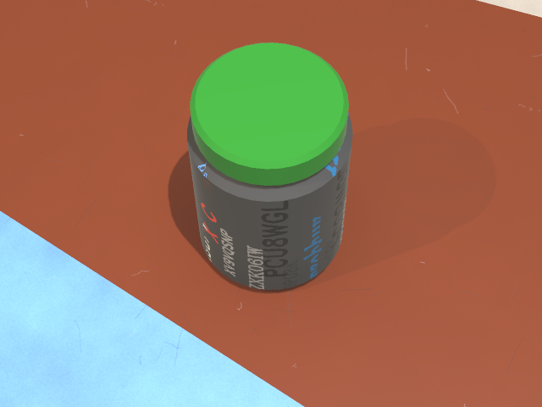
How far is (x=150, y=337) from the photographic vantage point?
43.1 centimetres

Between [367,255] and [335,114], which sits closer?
[335,114]

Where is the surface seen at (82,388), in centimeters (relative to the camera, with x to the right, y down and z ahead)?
(-7.9, 7.7, 41.9)

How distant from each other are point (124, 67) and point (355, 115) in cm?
12.0

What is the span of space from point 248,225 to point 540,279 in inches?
5.55

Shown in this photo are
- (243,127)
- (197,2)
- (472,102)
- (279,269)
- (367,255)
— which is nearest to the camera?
(243,127)

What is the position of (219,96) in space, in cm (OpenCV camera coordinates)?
(-1.9, -4.0, 37.6)

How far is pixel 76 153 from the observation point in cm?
48.2

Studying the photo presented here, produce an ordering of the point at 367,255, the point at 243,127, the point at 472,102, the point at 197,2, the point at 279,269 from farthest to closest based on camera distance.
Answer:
the point at 197,2
the point at 472,102
the point at 367,255
the point at 279,269
the point at 243,127

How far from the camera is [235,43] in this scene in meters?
0.518

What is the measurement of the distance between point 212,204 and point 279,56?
6.3cm

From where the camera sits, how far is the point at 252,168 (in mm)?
361

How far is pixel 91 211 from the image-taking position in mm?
465

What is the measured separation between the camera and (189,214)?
46.4cm

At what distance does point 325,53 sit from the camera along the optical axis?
1.686ft

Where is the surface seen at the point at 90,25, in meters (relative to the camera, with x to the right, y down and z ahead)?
(-0.095, -0.094, 0.526)

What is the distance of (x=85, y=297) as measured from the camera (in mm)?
441

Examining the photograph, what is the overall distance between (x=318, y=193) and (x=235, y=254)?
0.055 metres

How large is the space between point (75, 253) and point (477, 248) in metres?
0.181

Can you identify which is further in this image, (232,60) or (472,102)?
(472,102)

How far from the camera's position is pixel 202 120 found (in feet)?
1.214

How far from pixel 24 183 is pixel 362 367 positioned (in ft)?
0.594
